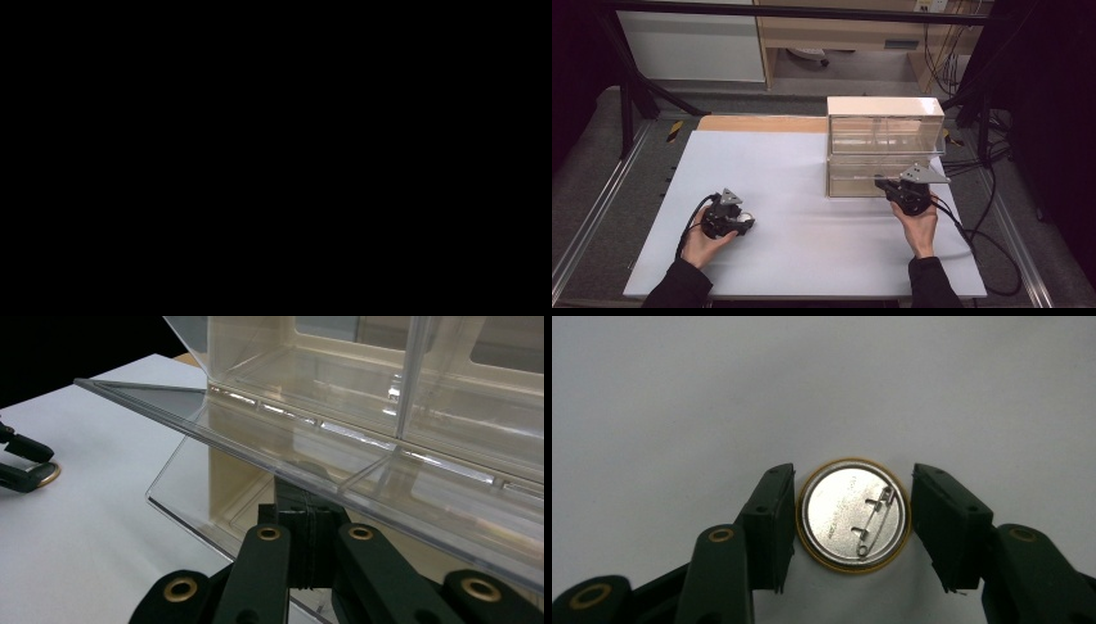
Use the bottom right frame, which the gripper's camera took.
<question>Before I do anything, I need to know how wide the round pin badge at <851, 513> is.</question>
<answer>3.6cm.</answer>
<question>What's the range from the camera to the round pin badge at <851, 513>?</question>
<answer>9.2cm.</answer>
